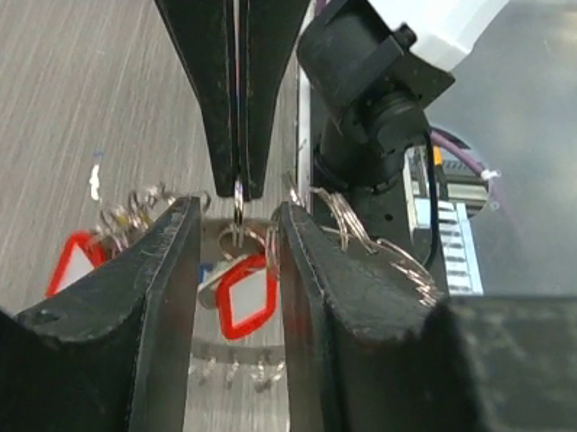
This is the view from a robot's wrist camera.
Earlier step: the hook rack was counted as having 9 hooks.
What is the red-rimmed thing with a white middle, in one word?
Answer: Tag
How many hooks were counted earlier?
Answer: The earlier count was 9 hooks.
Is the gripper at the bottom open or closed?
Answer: It's partly open.
distance gripper fingertips→the red-tagged key at 245,296, in cm? Digits only.
Answer: 5.2
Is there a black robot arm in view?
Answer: Yes, at the upper right.
